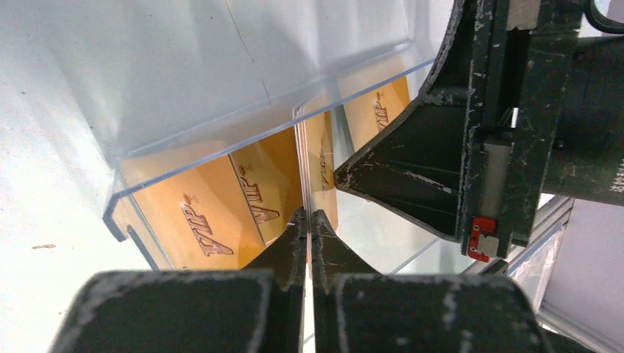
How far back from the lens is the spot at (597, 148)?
~9.7 cm
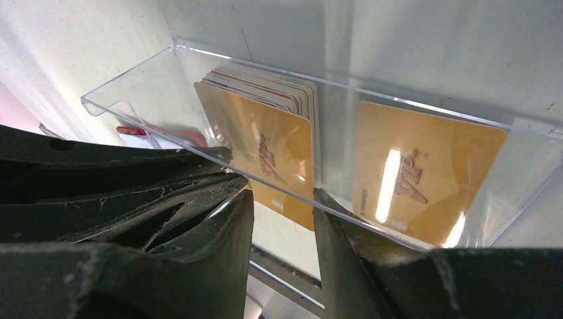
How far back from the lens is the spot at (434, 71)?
~9.9 cm
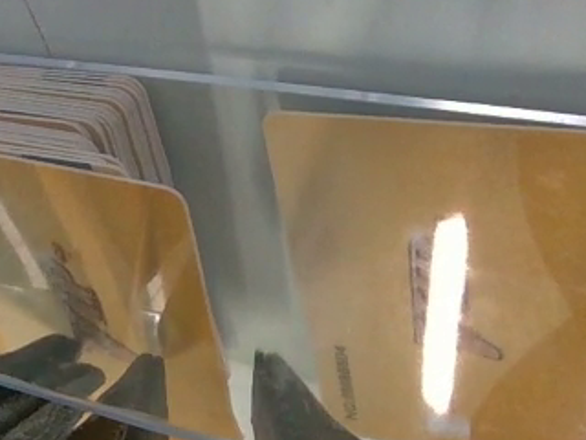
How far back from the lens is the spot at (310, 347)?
~16.6 cm
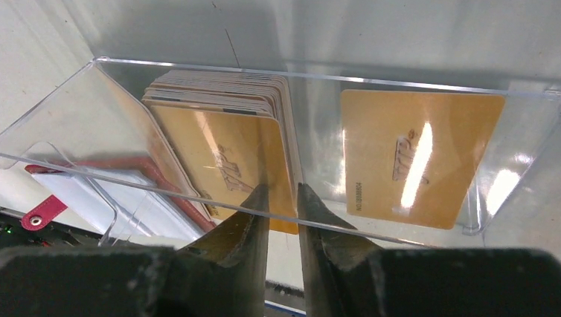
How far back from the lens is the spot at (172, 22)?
~12.2 cm
